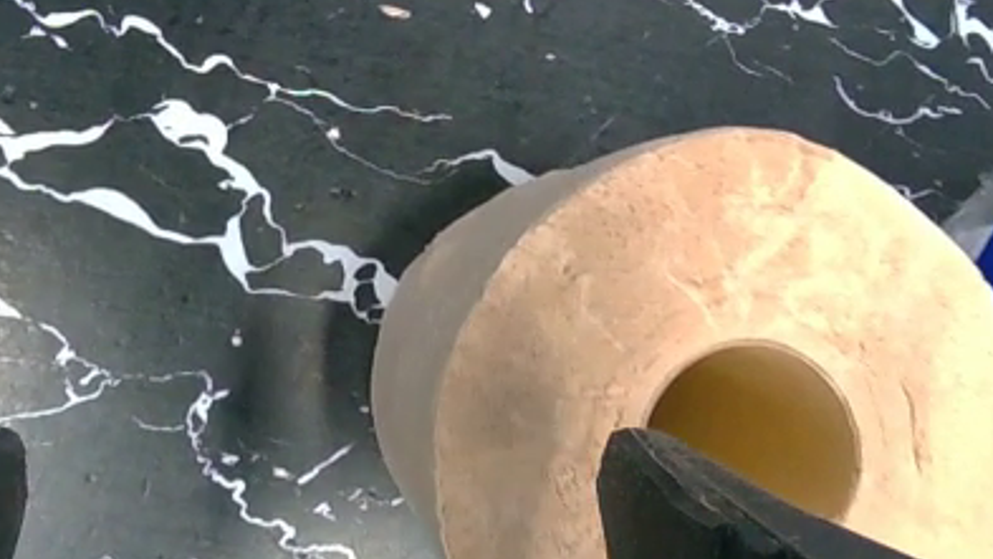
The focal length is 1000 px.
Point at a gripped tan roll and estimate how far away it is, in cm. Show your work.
Location: (726, 289)
Opposite edges: (437, 527), (988, 287)
Size in the image = √((988 − 437)² + (527 − 287)²) = 601 px
Actual size ≈ 10.7 cm
Distance = focal length × actual size ÷ size in the image = 1000 × 10.7 ÷ 601 = 17.8 cm
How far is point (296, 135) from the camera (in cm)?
26.7
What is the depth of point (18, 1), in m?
0.26
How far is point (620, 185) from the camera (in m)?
0.17
